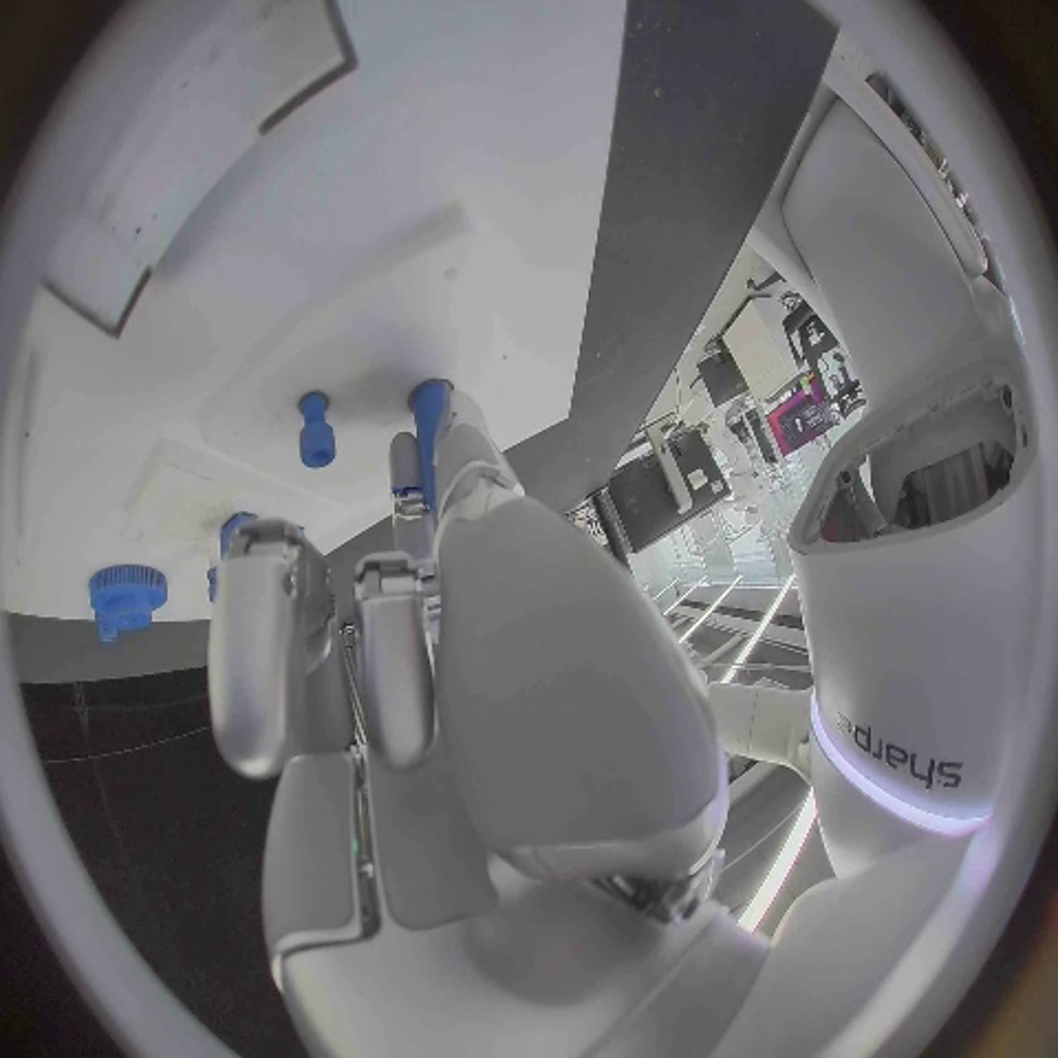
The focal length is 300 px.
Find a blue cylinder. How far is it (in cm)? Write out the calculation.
Pixel: (318, 439)
Opposite edges: (315, 393), (319, 468)
Apparent size = sqrt((319 - 315)**2 + (468 - 393)**2) = 75 px
True size ~ 2.3 cm
Distance from the camera = focal length * true size / apparent size = 300 * 2.3 / 75 = 9.2 cm
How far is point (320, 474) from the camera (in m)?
0.13
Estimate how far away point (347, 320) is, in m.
0.08
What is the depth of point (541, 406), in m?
0.20
